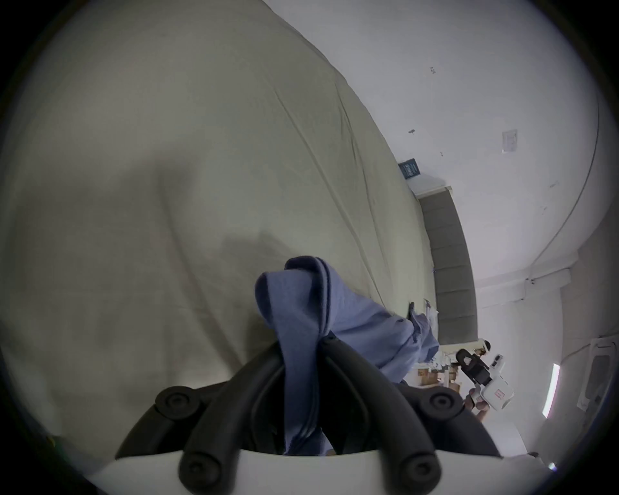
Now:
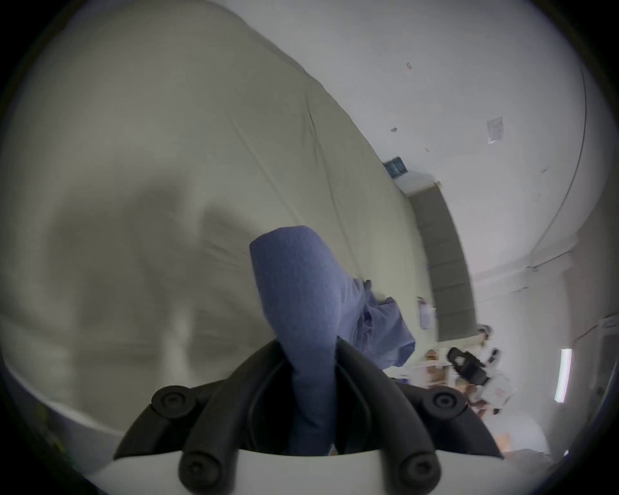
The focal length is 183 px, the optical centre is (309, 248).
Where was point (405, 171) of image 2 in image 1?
[418, 173]
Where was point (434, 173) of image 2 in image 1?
[446, 178]
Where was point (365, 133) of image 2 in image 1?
[383, 129]
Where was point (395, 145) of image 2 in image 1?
[410, 147]
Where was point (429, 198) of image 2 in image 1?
[439, 202]
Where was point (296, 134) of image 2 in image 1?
[332, 115]
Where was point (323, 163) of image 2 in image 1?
[357, 150]
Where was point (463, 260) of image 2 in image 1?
[468, 267]
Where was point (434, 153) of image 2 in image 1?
[448, 157]
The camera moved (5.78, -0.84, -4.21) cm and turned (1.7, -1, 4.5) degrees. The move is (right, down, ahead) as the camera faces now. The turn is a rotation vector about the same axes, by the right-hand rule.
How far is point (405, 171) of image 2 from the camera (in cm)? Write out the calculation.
Match in image 1: (418, 173)
Lens distortion: too large to triangulate
Depth by eye ≈ 118.5 cm
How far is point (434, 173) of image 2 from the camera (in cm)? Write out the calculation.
Match in image 1: (446, 178)
Lens distortion: too large to triangulate
Depth by eye ≈ 115.0 cm
